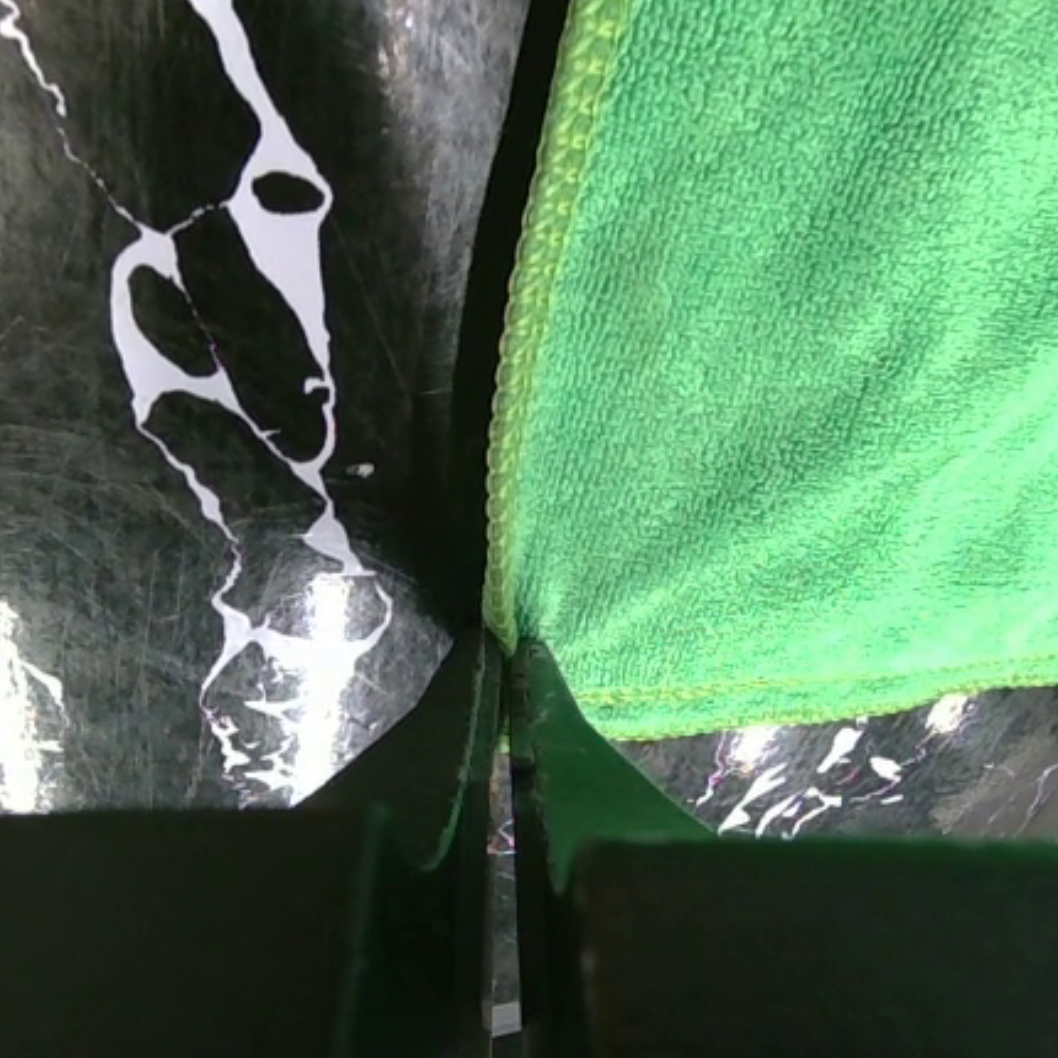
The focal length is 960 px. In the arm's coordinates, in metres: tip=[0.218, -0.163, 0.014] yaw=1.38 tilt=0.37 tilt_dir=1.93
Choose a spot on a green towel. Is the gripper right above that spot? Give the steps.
Green towel: at (901, 399)
Where the gripper would land: (498, 641)
Gap right in the image: about 0.061 m
Gap up in the image: about 0.036 m
Image right, in the arm's axes = (cos(yaw), sin(yaw)) = (cos(1.38), sin(1.38)) = (0.190, 0.982)
Image up, in the arm's axes = (-sin(yaw), cos(yaw)) = (-0.982, 0.190)
Move = gap right * image right + gap up * image up = 0.061 * (0.190, 0.982) + 0.036 * (-0.982, 0.190) = (-0.024, 0.067) m
New position = tip + move = (0.218, -0.163) + (-0.024, 0.067) = (0.194, -0.096) m
Length of the move = sqrt((-0.024)^2 + 0.067^2) = 0.071 m
Lined up (within 0.02 m)? 0.071 >= 0.02, so no
